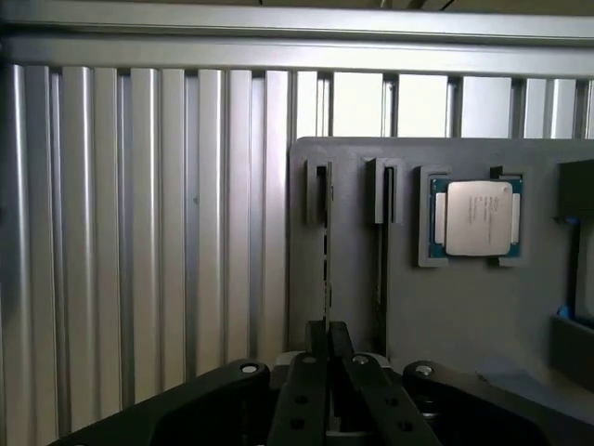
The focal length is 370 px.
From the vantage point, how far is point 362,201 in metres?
0.216

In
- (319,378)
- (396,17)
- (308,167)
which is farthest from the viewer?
(396,17)

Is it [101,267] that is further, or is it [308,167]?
[101,267]

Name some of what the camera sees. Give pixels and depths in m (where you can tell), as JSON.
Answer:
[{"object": "ram", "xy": [327, 244]}, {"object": "grey holder", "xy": [353, 296], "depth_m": 0.219}, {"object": "processor chip", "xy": [478, 216], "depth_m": 0.203}]

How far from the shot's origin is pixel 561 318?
0.215 metres

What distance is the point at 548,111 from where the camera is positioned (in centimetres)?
22.5

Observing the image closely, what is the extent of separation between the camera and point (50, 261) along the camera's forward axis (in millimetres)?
221

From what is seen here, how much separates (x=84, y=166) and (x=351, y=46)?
0.581 ft

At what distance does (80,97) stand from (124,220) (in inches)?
3.07

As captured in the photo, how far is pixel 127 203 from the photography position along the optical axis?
22.3cm

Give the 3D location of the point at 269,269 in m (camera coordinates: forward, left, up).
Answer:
(0.224, 0.016, -0.026)

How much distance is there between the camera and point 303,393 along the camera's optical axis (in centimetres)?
8.8

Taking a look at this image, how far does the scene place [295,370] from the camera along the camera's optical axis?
102mm

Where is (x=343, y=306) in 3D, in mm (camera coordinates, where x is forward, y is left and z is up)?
(219, -29, -47)

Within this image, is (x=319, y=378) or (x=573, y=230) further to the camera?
(x=573, y=230)

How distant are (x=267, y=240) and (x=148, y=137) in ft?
0.312

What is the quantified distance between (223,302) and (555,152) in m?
0.221

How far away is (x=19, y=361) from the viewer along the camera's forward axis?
22.3 centimetres
